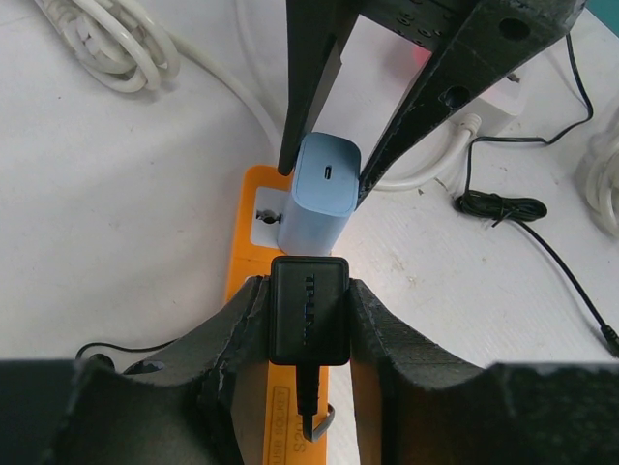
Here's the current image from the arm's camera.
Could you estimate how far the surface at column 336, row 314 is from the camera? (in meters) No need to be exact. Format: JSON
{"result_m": 0.13}
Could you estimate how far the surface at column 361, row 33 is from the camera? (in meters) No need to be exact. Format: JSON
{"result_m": 0.30}
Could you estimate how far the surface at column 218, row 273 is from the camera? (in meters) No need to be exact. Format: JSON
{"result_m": 0.23}
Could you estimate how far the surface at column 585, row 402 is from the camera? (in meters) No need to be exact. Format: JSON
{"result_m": 0.03}
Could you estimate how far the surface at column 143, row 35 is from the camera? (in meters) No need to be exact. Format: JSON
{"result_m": 0.24}
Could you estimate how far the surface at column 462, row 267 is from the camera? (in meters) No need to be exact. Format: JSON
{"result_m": 0.26}
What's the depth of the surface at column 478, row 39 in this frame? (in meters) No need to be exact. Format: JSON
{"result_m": 0.12}
